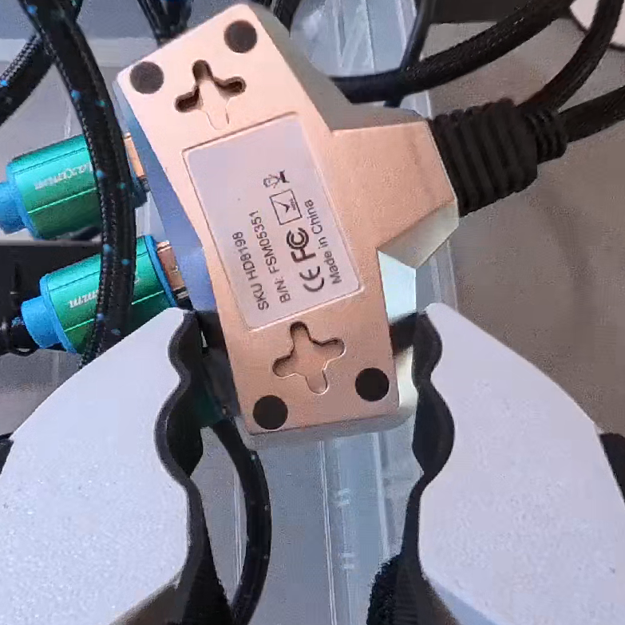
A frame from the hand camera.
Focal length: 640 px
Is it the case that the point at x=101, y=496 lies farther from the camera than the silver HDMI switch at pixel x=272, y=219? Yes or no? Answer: No.
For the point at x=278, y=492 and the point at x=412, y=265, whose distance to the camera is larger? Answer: The point at x=278, y=492.
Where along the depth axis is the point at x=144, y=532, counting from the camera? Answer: 75 mm.
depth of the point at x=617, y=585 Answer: 68 mm.
